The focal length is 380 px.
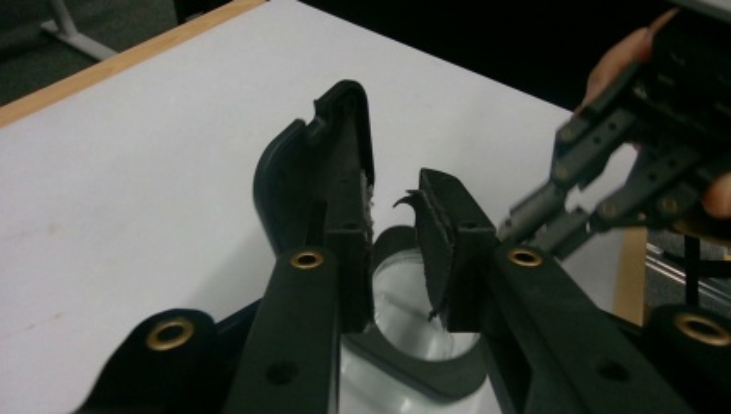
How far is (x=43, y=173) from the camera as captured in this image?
295mm

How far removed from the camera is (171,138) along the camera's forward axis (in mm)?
337

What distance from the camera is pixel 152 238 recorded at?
0.894 feet

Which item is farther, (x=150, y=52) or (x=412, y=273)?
(x=150, y=52)

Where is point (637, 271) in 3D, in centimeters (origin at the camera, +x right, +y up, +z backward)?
(23.2, -5.5, -31.8)

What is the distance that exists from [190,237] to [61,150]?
146 mm

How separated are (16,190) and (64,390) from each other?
167 mm

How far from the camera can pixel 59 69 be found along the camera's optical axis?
1327mm

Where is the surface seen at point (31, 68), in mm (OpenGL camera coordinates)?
(-1177, 491, -1311)

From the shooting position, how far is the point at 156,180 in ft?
1.003

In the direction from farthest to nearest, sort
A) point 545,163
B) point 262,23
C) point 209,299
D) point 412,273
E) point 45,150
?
point 262,23
point 545,163
point 45,150
point 209,299
point 412,273

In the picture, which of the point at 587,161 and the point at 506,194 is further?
the point at 506,194

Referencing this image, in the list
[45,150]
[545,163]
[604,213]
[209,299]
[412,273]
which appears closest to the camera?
[604,213]

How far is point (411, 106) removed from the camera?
418 mm

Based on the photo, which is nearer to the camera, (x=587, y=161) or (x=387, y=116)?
(x=587, y=161)

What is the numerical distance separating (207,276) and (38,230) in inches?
4.99

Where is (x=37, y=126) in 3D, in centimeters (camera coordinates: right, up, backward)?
(-28.6, 7.0, -32.3)

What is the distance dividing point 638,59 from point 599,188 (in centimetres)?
21.5

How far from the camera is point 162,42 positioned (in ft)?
1.413

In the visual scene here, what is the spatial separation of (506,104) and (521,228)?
1.011ft

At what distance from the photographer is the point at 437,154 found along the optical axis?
0.374 metres

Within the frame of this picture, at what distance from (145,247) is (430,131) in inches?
11.04

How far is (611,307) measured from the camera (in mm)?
291
